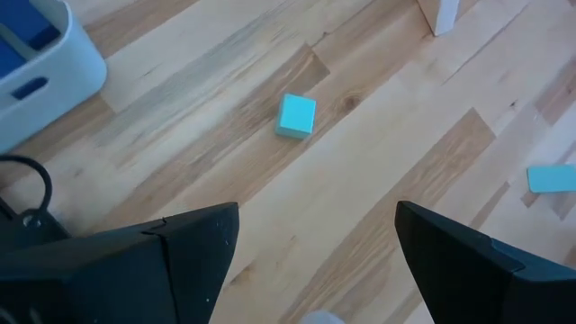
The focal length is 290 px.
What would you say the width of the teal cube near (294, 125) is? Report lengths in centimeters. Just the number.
3.0
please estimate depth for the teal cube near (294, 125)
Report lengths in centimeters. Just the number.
25.4
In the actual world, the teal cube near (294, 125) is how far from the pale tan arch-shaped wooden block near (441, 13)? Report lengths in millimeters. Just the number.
220
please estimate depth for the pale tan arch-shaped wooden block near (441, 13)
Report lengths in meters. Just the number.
0.319
